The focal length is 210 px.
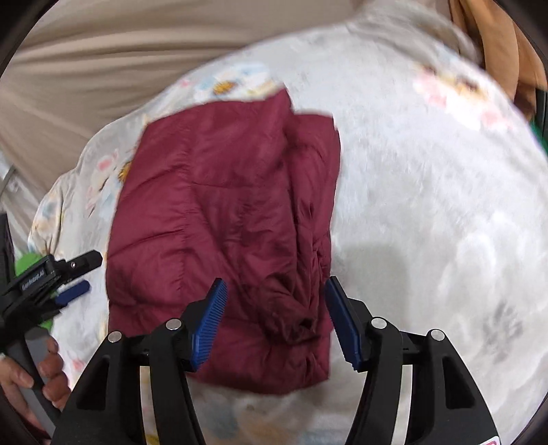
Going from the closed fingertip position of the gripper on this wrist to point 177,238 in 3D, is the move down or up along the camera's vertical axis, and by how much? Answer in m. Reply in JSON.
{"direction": "up", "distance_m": 0.029}

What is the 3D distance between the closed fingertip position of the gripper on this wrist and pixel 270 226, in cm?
5.1

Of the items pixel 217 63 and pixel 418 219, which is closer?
pixel 418 219

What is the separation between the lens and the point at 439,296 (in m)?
0.139

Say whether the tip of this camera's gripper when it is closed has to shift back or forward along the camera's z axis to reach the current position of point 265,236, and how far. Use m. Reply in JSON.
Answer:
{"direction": "forward", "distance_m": 0.031}

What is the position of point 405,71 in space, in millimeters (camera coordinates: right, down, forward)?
(226, -279, 243)

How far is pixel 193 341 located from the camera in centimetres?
6.8

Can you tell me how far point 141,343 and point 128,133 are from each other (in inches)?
27.76

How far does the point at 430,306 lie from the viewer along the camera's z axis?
0.139 metres

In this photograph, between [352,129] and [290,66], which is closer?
[352,129]

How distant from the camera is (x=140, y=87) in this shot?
0.423 meters

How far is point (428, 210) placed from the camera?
0.174 meters

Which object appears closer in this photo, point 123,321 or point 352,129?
point 123,321

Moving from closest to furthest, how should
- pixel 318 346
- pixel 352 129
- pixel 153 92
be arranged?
pixel 318 346 < pixel 352 129 < pixel 153 92

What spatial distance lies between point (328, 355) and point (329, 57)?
1.551 feet

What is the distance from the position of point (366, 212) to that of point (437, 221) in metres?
0.076

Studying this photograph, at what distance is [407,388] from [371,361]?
12.2 centimetres

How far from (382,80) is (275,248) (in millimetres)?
326

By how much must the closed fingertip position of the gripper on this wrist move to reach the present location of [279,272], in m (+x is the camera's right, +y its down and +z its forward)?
(0.001, -0.006, 0.023)

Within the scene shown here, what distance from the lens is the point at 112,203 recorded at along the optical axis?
0.421 m

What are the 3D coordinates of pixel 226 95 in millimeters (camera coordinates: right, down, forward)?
(-101, -268, 357)

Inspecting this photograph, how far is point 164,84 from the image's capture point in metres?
0.445

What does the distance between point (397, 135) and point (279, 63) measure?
302 millimetres

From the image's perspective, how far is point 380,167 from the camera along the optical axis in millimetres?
213

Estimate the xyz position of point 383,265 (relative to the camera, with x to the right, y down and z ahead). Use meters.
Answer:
(0.094, 0.032, 0.170)

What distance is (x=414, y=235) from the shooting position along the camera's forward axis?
170 mm

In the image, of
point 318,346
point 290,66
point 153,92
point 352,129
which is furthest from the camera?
point 153,92
